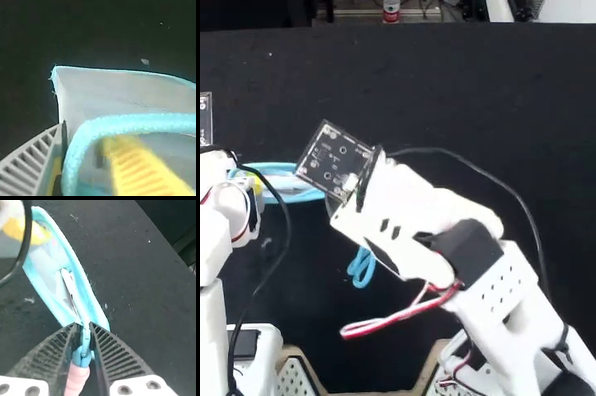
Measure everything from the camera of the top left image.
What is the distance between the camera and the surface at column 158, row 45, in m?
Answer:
Depth: 0.334 m.
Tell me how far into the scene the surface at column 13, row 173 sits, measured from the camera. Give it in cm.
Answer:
About 10.8 cm.
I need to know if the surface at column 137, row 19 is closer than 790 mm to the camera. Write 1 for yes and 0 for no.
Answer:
1
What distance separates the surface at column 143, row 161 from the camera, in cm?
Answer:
I'd estimate 11.4 cm.
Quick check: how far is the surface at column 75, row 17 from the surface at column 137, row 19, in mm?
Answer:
Straight line: 69 mm.
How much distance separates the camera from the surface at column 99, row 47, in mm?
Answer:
It's roughly 333 mm from the lens.
